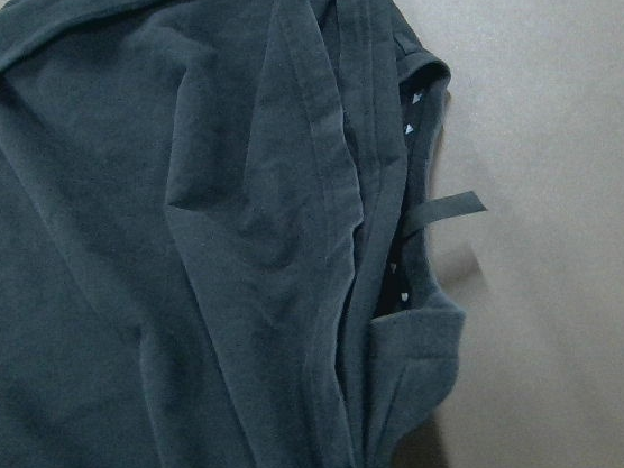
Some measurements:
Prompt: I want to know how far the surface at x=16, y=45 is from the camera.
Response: 37.6 cm.

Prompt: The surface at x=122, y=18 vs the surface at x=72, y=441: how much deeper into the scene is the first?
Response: 7.4 cm.

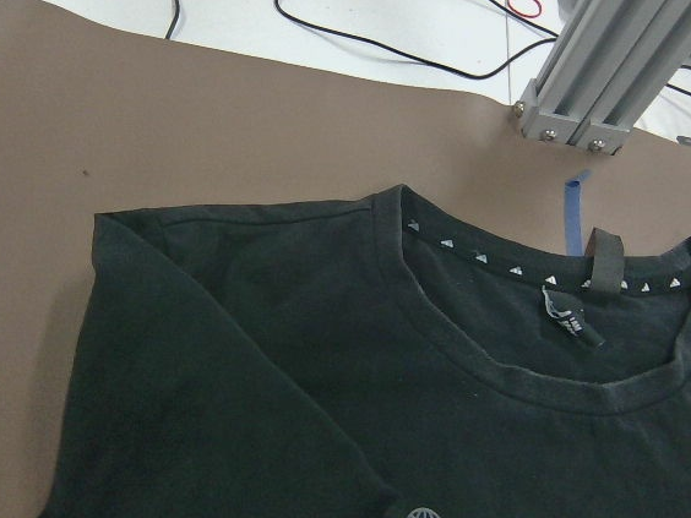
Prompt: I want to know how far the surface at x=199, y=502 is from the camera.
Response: 23.0 cm.

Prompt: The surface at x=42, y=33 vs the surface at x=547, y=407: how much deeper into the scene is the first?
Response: 8.5 cm.

